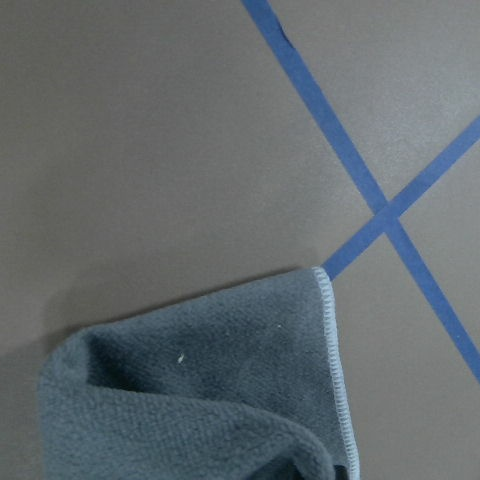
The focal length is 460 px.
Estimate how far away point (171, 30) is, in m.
0.18
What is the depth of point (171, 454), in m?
0.15
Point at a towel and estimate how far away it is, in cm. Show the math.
Pixel: (218, 385)
Endpoints: (39, 401), (342, 373)
Size in the image = sqrt((342 - 39)^2 + (401 - 373)^2) = 304 px
True size: about 12.5 cm
Distance from the camera = focal length * true size / size in the image = 460 * 12.5 / 304 = 18.9 cm
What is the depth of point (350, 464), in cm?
22.7
